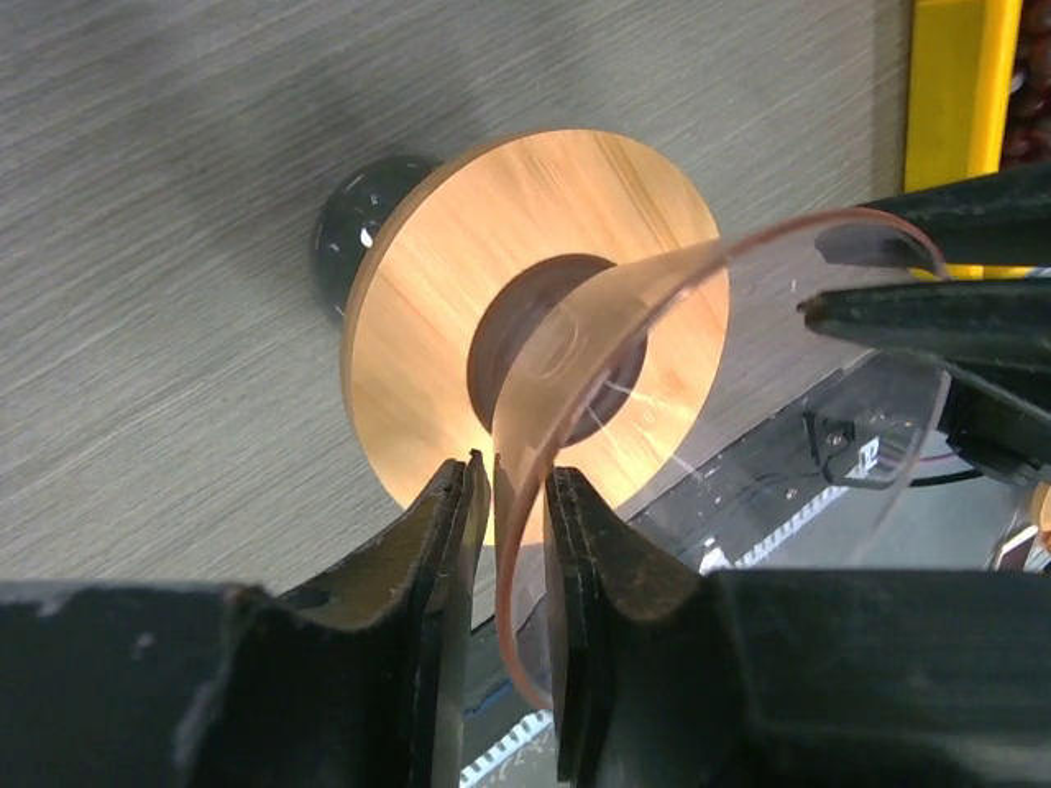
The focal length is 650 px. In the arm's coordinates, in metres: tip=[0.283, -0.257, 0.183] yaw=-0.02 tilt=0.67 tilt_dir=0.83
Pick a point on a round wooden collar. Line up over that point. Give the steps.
Round wooden collar: at (527, 209)
Where the gripper would land: (465, 430)
Error right in the picture ~ 0.017 m
Error up in the picture ~ 0.056 m
Picture right, in the arm's axes = (cos(yaw), sin(yaw)) = (cos(-0.02), sin(-0.02)) = (1.000, -0.020)
Picture up, in the arm's axes = (-sin(yaw), cos(yaw)) = (0.020, 1.000)
Move = error right * picture right + error up * picture up = 0.017 * (1.000, -0.020) + 0.056 * (0.020, 1.000) = (0.018, 0.056) m
Goal = tip + move = (0.283, -0.257) + (0.018, 0.056) = (0.301, -0.201) m
Distance to move = sqrt(0.018**2 + 0.056**2) = 0.059 m
Lined up to begin with (within 0.02 m)? 0.059 >= 0.02, so no
